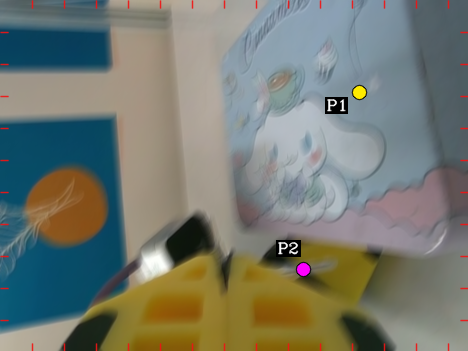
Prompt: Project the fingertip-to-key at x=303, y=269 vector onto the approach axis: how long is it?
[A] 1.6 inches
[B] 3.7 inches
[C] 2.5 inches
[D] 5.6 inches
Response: B

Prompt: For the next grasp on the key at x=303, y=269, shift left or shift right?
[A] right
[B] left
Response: A

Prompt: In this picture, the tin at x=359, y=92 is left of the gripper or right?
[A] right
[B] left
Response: A

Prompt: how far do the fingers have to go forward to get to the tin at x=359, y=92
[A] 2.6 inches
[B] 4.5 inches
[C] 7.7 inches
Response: A

